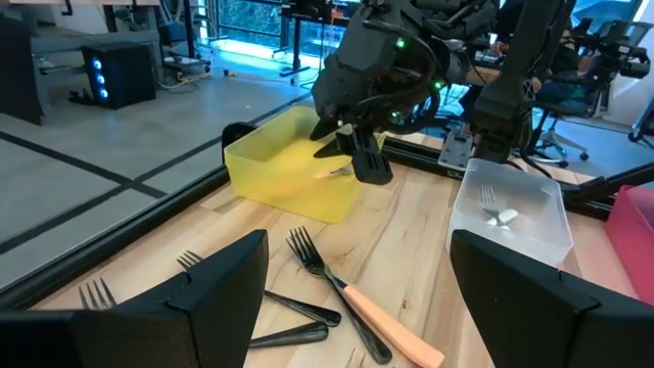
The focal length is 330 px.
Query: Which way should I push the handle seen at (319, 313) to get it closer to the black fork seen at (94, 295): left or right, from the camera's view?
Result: Left
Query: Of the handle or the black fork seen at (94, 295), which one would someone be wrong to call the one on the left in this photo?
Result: The handle
